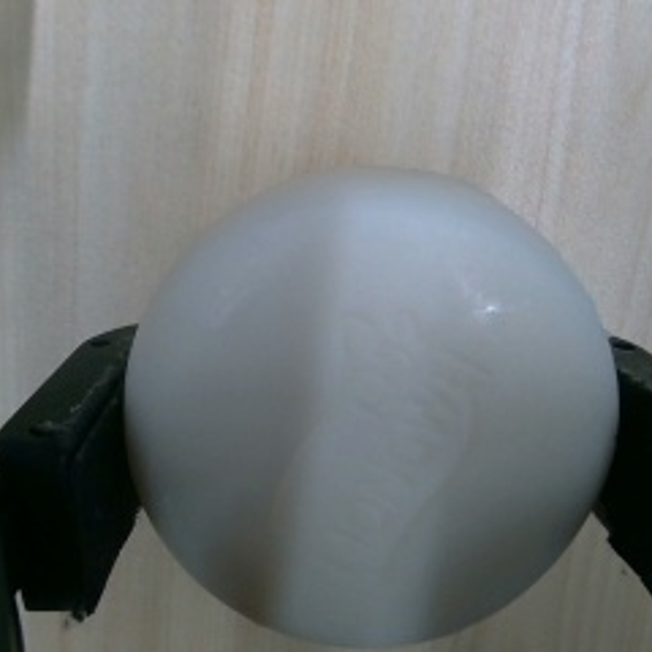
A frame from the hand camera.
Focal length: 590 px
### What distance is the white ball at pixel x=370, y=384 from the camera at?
About 6.8 centimeters.

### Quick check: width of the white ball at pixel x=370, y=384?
About 6.2 centimeters.

